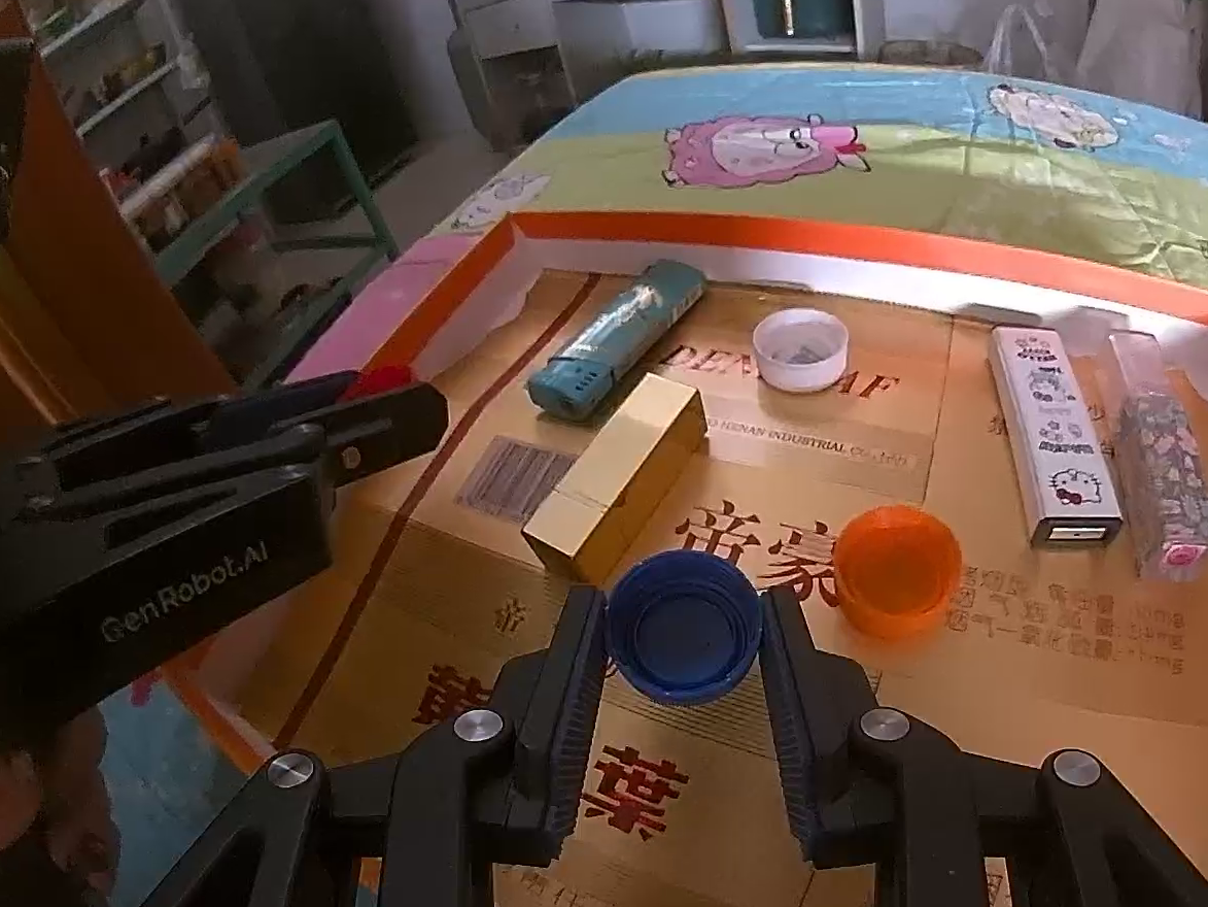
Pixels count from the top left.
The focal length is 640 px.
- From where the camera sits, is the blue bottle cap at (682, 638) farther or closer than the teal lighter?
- Closer.
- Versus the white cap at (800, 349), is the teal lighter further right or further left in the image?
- Left.
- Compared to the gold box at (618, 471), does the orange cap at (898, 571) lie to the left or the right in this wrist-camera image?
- Right.
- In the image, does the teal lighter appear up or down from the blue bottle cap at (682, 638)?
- Up.
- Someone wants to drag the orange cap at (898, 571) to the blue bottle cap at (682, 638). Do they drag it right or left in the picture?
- Left.
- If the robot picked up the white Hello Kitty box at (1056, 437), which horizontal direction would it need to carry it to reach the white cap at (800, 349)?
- Left.
